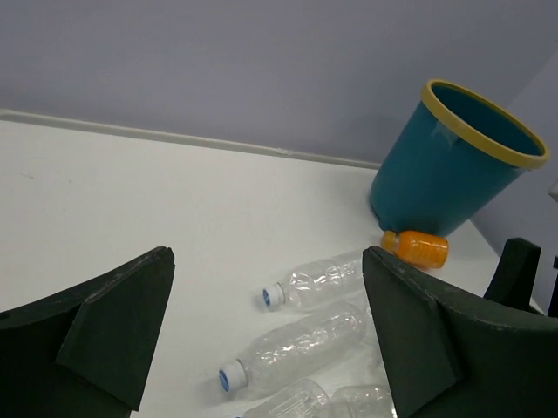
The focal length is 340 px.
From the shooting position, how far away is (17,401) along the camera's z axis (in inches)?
2.62

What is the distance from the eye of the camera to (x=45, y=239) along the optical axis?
0.452 metres

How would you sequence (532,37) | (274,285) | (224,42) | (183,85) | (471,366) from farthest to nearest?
(532,37) → (183,85) → (224,42) → (274,285) → (471,366)

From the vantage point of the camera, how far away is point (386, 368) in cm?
11.9

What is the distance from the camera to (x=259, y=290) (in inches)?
20.37

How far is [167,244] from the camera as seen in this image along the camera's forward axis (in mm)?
516

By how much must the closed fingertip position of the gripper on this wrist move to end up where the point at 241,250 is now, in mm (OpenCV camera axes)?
(-59, 43, 409)

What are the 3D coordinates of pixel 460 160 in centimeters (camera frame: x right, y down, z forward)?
(30.1, -9.0, 56.8)

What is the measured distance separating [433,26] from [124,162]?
67.5 cm

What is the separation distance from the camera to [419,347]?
0.296ft

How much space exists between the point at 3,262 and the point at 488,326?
51.7cm

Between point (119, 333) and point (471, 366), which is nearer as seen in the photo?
point (471, 366)

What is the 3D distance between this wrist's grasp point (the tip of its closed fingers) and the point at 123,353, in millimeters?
68

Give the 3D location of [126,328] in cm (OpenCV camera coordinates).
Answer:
(-4.8, 3.6, 10.6)

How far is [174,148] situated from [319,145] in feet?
1.201

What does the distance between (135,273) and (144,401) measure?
1.083 ft

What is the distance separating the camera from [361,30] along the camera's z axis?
2.202ft

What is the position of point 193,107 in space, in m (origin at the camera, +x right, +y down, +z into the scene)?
(-0.180, -0.220, 0.701)

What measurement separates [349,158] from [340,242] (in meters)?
0.344

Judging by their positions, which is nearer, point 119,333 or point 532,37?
point 119,333

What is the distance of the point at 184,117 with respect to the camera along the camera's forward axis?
712 millimetres

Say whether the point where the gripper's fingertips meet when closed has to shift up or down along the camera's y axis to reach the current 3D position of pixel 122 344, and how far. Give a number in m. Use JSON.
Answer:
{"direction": "down", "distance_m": 0.024}

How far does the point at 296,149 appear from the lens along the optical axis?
856mm

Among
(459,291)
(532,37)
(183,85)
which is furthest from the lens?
(532,37)

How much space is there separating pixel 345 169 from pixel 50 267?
64.5 cm

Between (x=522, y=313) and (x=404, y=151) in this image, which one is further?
(x=404, y=151)

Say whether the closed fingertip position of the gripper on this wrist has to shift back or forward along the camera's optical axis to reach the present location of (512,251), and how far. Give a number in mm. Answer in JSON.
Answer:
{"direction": "forward", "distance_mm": 93}
